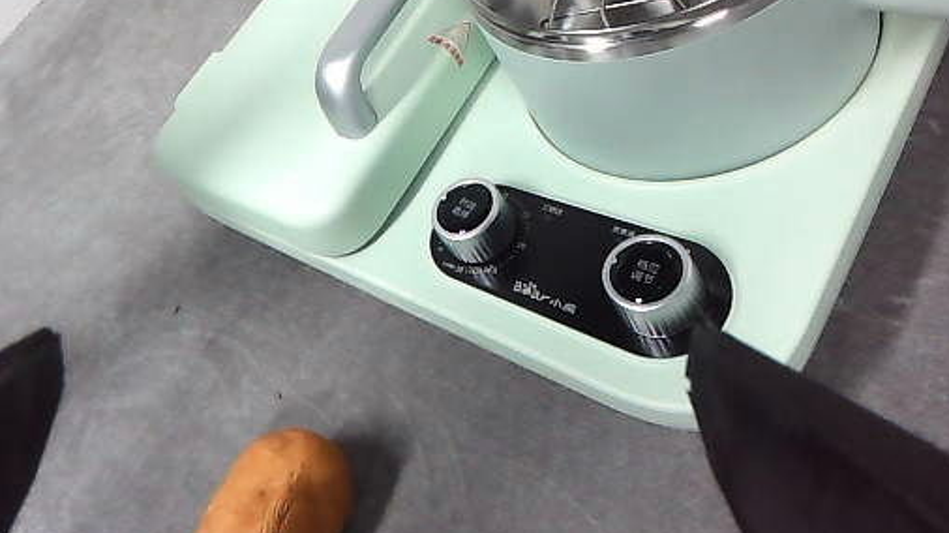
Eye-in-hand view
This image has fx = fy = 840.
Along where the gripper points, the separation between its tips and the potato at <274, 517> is 17.1 cm.
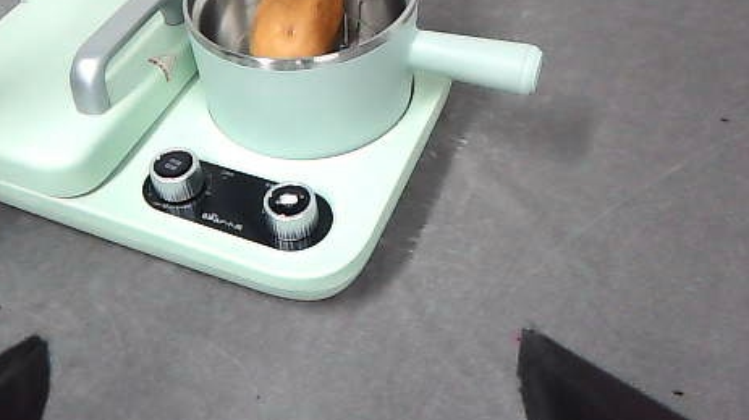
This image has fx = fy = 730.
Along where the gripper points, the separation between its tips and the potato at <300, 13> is 37.5 cm.
